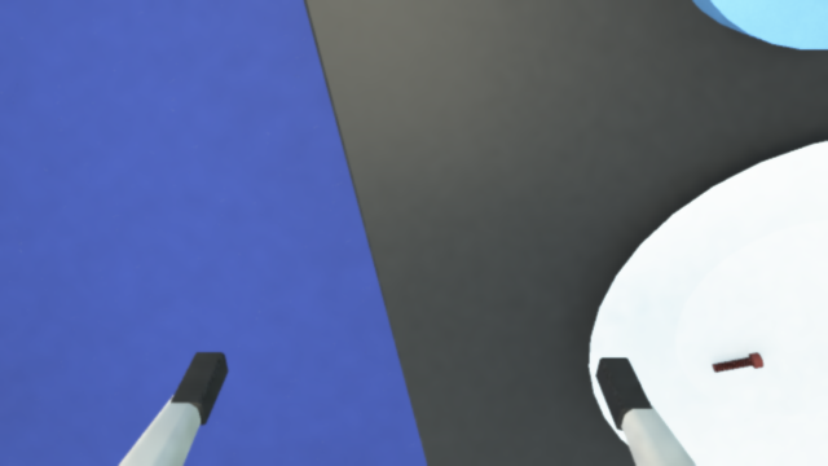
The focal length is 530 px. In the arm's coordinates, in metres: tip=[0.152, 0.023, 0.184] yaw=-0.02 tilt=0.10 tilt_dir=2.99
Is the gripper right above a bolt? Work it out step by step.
Bolt: pixel (740, 363)
Spot straight below the gripper: (438, 199)
Error right in the image ~ 0.156 m
Error up in the image ~ -0.077 m
Image right, in the arm's axes = (cos(yaw), sin(yaw)) = (cos(-0.02), sin(-0.02)) = (1.000, -0.020)
Image up, in the arm's axes = (-sin(yaw), cos(yaw)) = (0.020, 1.000)
Move = error right * image right + error up * image up = 0.156 * (1.000, -0.020) + (-0.077) * (0.020, 1.000) = (0.154, -0.080) m
Target = tip + move = (0.152, 0.023) + (0.154, -0.080) = (0.306, -0.057) m
Length of the move = sqrt(0.154**2 + (-0.080)**2) = 0.174 m
Lined up (within 0.02 m)? 0.174 >= 0.02, so no
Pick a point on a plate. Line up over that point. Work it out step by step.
Plate: pixel (732, 308)
Spot straight below the gripper: (438, 199)
Error right in the image ~ 0.145 m
Error up in the image ~ -0.047 m
Image right, in the arm's axes = (cos(yaw), sin(yaw)) = (cos(-0.02), sin(-0.02)) = (1.000, -0.020)
Image up, in the arm's axes = (-sin(yaw), cos(yaw)) = (0.020, 1.000)
Move = error right * image right + error up * image up = 0.145 * (1.000, -0.020) + (-0.047) * (0.020, 1.000) = (0.144, -0.050) m
Target = tip + move = (0.152, 0.023) + (0.144, -0.050) = (0.296, -0.027) m
Length of the move = sqrt(0.144**2 + (-0.050)**2) = 0.152 m
Lined up before moving (within 0.02 m)? 0.152 >= 0.02, so no
